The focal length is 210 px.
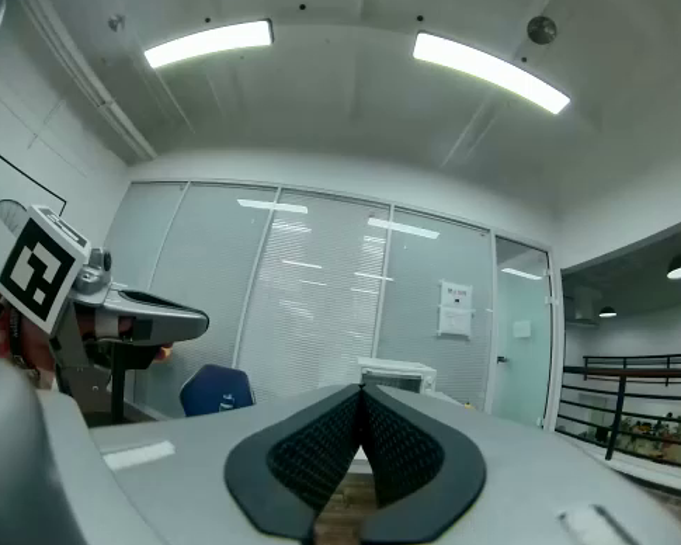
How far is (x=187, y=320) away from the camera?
0.185 metres

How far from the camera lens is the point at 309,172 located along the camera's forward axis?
1.999 m

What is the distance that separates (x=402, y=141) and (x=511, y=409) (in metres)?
3.090

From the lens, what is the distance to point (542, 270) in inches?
70.62

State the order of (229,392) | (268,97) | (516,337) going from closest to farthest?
(229,392) → (516,337) → (268,97)

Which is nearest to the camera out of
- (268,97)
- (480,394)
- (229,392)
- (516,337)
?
(229,392)

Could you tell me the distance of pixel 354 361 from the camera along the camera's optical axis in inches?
60.97

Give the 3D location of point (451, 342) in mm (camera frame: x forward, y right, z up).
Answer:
(1575, 932, -591)

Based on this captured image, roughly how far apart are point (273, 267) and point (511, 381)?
2483 millimetres

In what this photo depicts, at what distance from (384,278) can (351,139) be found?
1.578m

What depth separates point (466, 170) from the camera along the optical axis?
202.7cm

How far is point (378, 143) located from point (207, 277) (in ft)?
7.099

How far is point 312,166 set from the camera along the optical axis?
6.614 ft

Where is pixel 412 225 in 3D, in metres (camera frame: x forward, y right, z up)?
(1.857, 0.658, 0.443)

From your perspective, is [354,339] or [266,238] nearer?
[354,339]

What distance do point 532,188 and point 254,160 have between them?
11.099 feet

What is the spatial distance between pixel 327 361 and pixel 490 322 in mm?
1492

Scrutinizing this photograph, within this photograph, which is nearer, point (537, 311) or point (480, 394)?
point (480, 394)

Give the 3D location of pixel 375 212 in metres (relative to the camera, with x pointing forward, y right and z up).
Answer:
(1.891, 0.318, 0.556)

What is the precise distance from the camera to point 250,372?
152.1 cm

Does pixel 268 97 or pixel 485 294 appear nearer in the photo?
pixel 485 294

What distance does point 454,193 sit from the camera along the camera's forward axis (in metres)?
1.951

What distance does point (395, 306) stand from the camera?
65.53 inches
